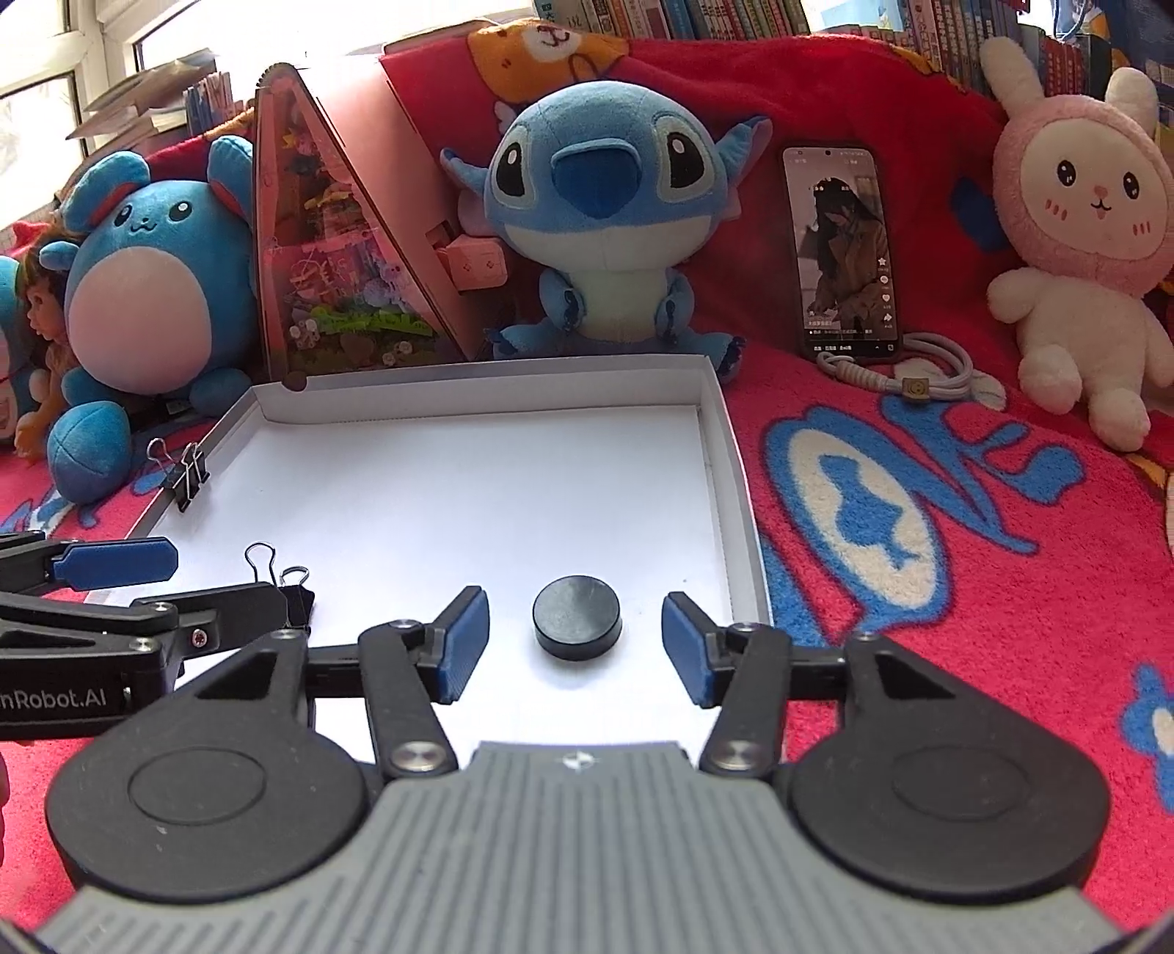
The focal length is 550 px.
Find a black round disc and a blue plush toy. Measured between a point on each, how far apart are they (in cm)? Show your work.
Black round disc: pixel (578, 615), depth ≈ 19.7 cm
Blue plush toy: pixel (602, 220), depth ≈ 27.4 cm
Offset across the image ≈ 18.8 cm
Depth offset = 27.4 - 19.7 = 7.7 cm
Distance = sqrt(offset across the image^2 + depth offset^2) = sqrt(18.8^2 + 7.7^2) = 20.3 cm
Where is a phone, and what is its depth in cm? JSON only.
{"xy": [841, 249], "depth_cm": 33.4}
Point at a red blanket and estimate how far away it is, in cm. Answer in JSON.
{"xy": [954, 558], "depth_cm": 20.3}
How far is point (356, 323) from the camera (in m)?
0.350
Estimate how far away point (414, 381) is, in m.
0.314
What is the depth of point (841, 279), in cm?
33.8
